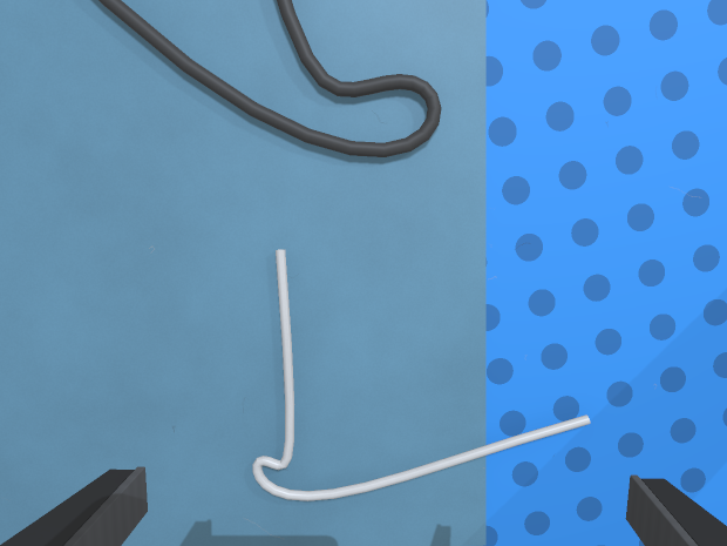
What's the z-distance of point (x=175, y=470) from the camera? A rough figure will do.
around 23 cm
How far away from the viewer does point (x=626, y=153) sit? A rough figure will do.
around 21 cm
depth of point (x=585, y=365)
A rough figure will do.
around 22 cm
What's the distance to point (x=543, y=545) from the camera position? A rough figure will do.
around 23 cm
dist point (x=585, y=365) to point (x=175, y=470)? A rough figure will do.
around 19 cm
